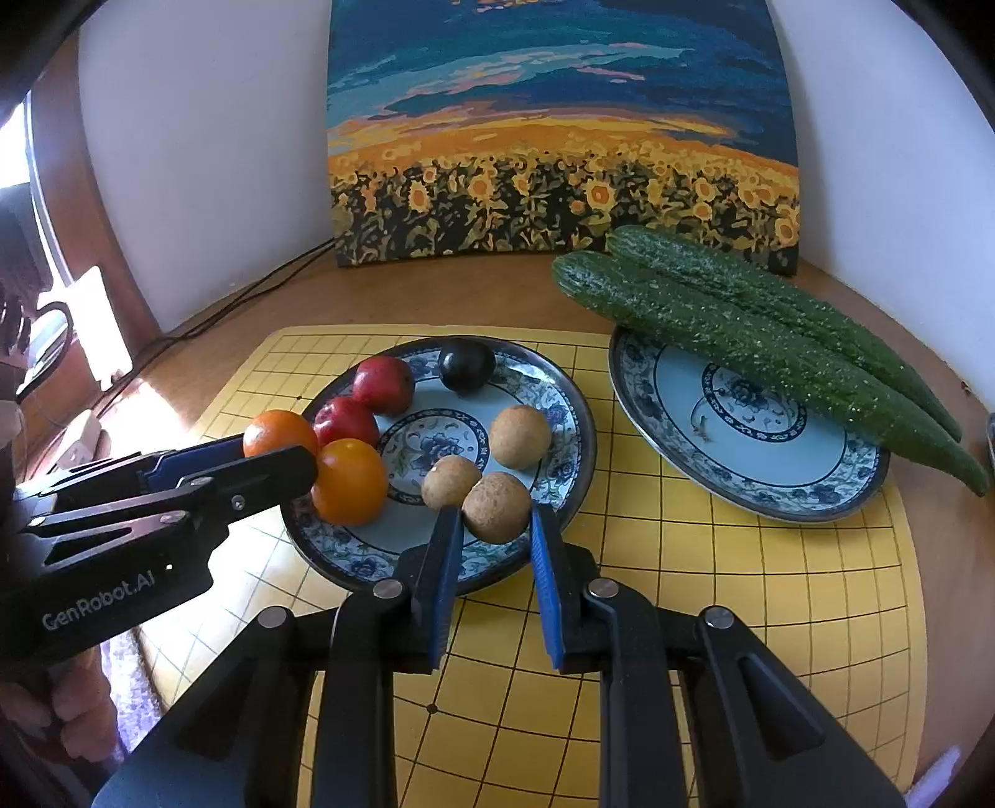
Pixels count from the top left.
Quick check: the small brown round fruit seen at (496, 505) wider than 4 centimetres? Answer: No
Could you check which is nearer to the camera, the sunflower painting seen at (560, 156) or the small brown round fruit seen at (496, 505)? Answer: small brown round fruit
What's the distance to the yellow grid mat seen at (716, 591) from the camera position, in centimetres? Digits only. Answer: 11.8
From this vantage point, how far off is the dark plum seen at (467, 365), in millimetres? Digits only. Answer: 186
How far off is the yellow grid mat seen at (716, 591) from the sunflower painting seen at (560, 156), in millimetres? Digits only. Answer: 347
